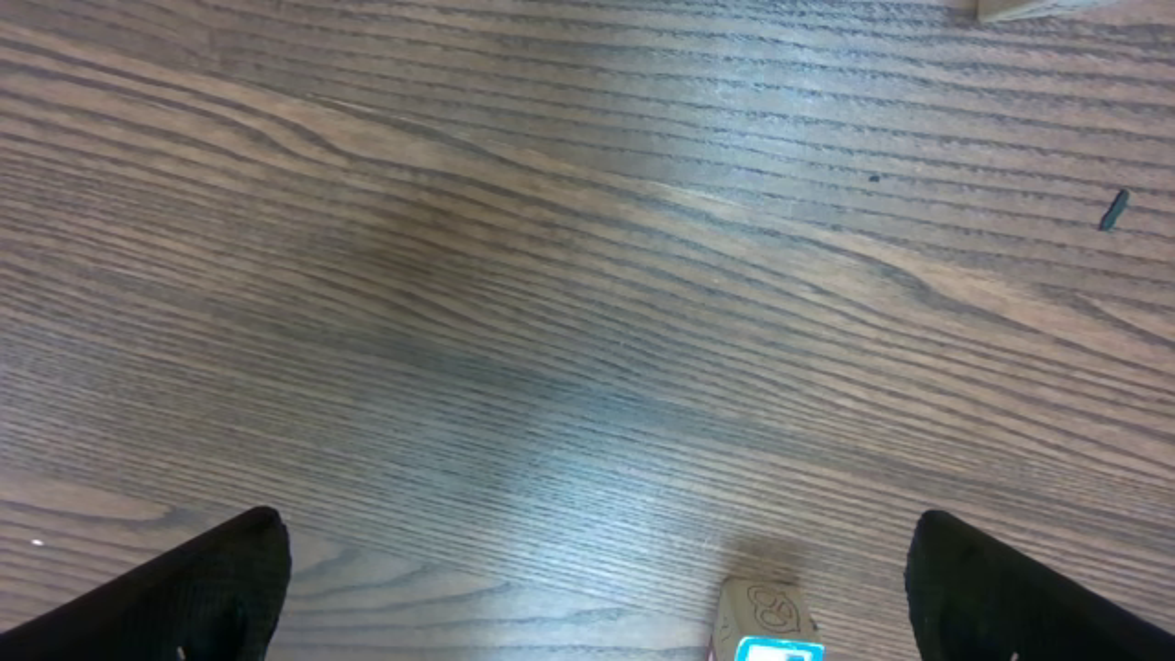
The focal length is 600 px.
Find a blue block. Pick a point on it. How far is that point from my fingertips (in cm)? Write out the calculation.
Where the fingertips would meet: pixel (585, 543), depth ≈ 9.5 cm
Blue block: pixel (772, 632), depth ≈ 21.2 cm
Forward = object depth − fingertip depth = 21.2 − 9.5 = 11.7 cm
Right of the fingertips ≈ 6.6 cm
Down from the fingertips ≈ 7.3 cm
Distance = √(forward² + right² + down²) = √(11.7² + 6.6² + 7.3²) = 15.3 cm
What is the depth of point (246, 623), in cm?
8.3
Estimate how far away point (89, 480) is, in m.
0.229
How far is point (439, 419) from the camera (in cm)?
21.8
